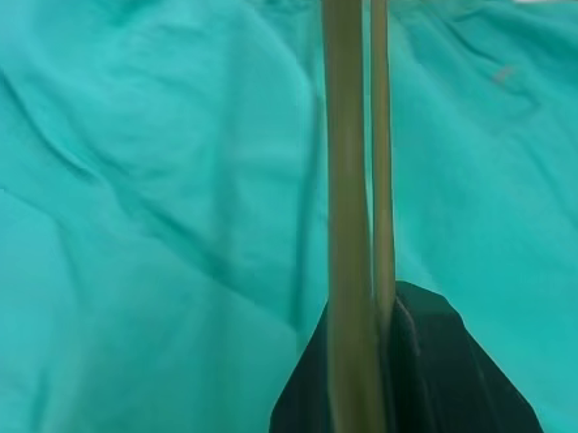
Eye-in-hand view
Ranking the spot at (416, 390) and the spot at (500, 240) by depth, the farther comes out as the spot at (500, 240).
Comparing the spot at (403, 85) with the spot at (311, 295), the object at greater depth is the spot at (403, 85).
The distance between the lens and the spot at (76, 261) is 176 millimetres.
